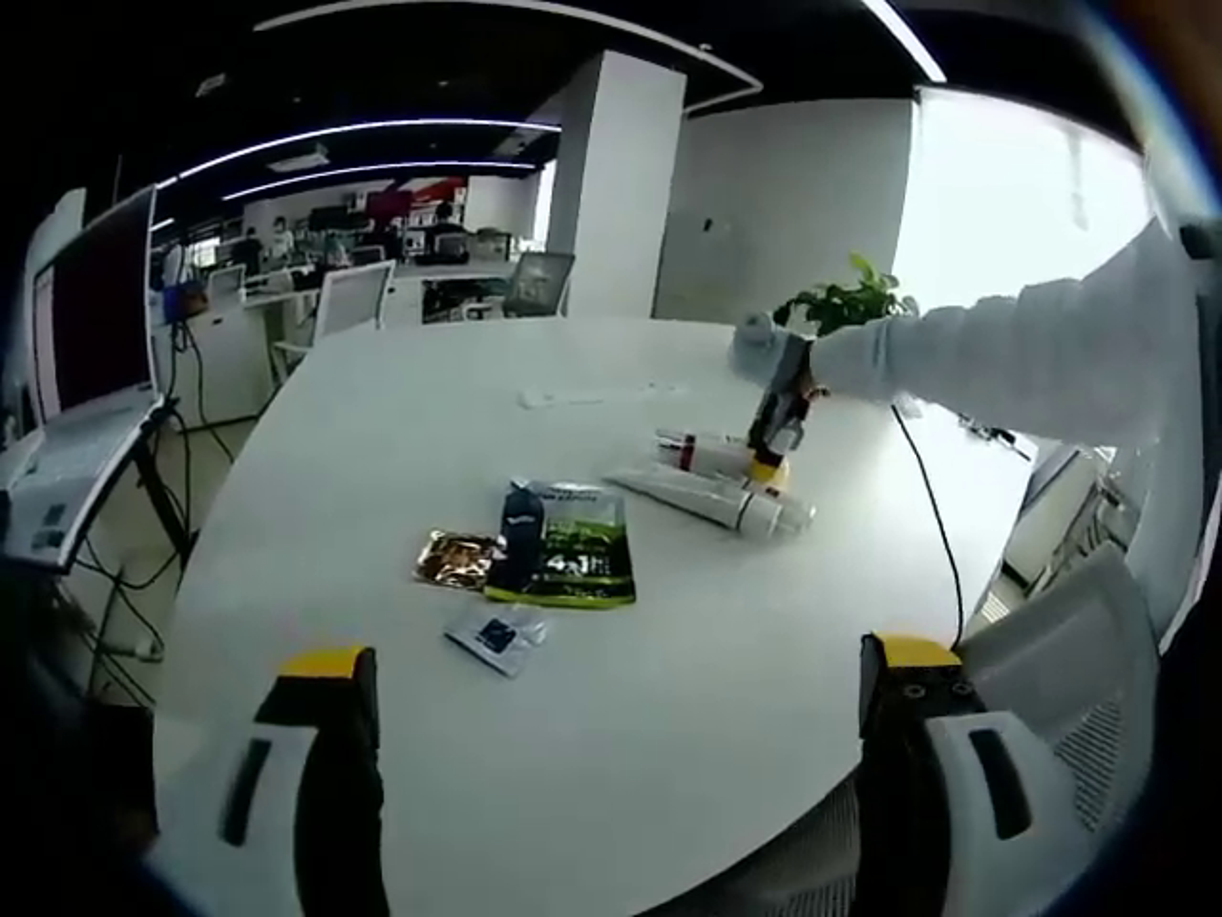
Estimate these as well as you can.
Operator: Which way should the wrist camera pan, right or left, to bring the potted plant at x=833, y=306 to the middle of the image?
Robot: right
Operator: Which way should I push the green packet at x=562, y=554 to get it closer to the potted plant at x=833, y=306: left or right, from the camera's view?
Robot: right
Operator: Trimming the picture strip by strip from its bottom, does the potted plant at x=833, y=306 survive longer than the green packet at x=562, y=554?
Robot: yes
